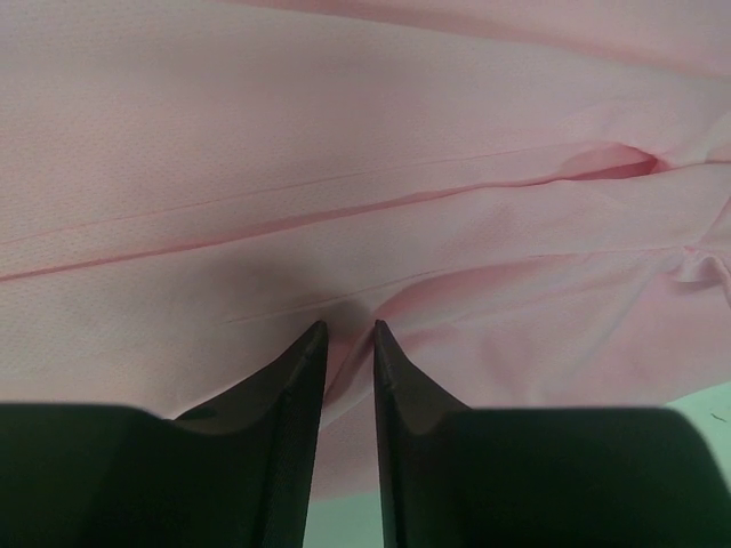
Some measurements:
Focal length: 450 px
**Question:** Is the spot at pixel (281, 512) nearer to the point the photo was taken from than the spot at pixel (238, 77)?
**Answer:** yes

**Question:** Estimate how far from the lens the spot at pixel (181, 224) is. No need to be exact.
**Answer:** about 12 centimetres

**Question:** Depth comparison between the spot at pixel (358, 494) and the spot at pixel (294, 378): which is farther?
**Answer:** the spot at pixel (358, 494)

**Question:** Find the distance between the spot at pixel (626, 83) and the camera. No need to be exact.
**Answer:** about 16 centimetres

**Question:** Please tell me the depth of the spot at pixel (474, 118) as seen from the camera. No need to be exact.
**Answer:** about 14 centimetres

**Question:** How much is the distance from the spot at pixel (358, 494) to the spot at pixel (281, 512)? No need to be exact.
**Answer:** about 11 centimetres

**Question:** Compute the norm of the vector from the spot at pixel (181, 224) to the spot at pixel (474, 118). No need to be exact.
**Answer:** about 9 centimetres

